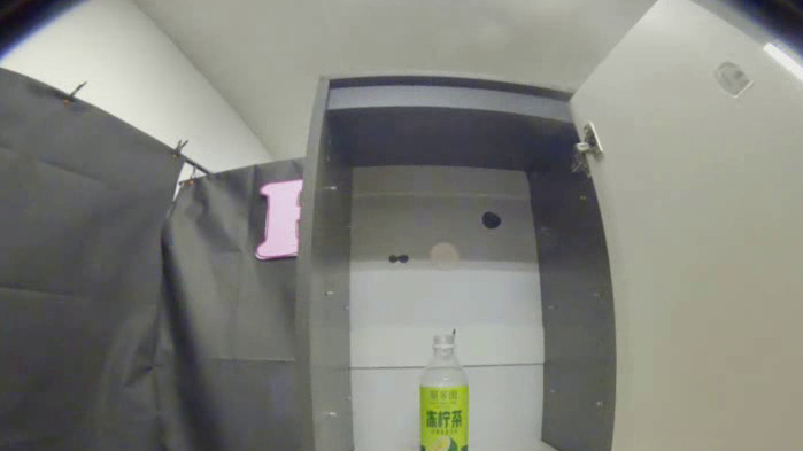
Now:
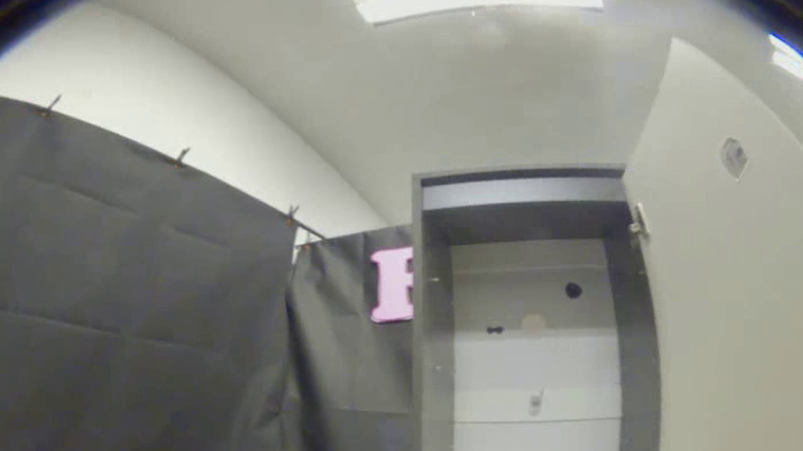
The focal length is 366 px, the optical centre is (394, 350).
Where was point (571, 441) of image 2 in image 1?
[488, 390]
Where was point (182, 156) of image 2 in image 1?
[75, 91]
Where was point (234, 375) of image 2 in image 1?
[101, 326]
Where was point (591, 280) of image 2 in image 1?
[511, 211]
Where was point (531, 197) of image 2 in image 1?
[461, 105]
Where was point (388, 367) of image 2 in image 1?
[272, 308]
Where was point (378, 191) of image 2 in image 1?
[269, 126]
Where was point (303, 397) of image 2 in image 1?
[177, 347]
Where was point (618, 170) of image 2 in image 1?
[564, 92]
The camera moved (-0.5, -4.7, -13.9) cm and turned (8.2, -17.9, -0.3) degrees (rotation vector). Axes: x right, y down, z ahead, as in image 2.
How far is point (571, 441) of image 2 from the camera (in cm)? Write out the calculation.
Match in image 1: (488, 390)
Lens distortion: too large to triangulate
Depth ≈ 73.2 cm
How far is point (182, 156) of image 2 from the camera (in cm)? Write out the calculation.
Match in image 1: (75, 91)
Lens distortion: too large to triangulate
Depth ≈ 100.8 cm
